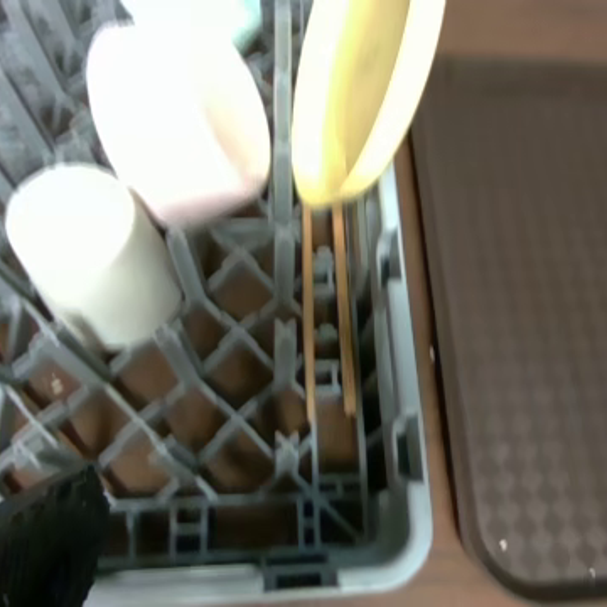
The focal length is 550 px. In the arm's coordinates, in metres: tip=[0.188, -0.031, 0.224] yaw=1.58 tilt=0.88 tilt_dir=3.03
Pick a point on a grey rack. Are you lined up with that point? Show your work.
Grey rack: at (272, 504)
Spot straight below the gripper: (296, 531)
Error right in the image ~ -0.014 m
Error up in the image ~ 0.014 m
Image right, in the arm's axes = (cos(yaw), sin(yaw)) = (cos(1.58), sin(1.58)) = (-0.009, 1.000)
Image up, in the arm's axes = (-sin(yaw), cos(yaw)) = (-1.000, -0.009)
Move = error right * image right + error up * image up = -0.014 * (-0.009, 1.000) + 0.014 * (-1.000, -0.009) = (-0.014, -0.014) m
New position = tip + move = (0.188, -0.031) + (-0.014, -0.014) = (0.174, -0.045) m
Length of the move = sqrt((-0.014)**2 + (-0.014)**2) = 0.01980 m
Lined up (within 0.02 m)? 0.01980 < 0.02, so yes
